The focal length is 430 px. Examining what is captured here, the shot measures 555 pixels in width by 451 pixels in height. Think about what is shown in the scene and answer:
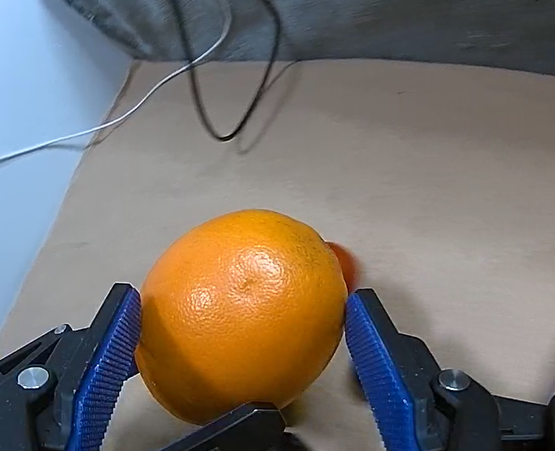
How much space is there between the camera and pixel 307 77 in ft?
0.984

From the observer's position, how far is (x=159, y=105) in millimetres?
395

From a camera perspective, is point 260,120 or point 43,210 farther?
point 43,210

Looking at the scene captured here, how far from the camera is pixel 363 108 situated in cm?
26.2

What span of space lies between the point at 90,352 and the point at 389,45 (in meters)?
0.248

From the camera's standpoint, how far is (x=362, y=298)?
0.371 ft

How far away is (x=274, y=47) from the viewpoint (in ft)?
1.001

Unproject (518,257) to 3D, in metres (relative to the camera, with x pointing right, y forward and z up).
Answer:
(0.114, 0.178, -0.017)

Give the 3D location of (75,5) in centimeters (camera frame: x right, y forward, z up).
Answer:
(-19.7, 34.5, 21.6)

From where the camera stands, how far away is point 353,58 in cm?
28.4

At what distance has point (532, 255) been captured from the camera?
17.4cm

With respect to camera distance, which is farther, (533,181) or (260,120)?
(260,120)

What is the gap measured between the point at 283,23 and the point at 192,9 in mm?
85

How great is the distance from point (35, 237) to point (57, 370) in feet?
1.305

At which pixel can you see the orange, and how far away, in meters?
(243,311), 0.107 meters

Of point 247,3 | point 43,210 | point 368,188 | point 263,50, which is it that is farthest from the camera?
point 43,210

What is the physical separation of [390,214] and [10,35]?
1.254ft

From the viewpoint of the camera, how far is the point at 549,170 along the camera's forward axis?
18.3 centimetres
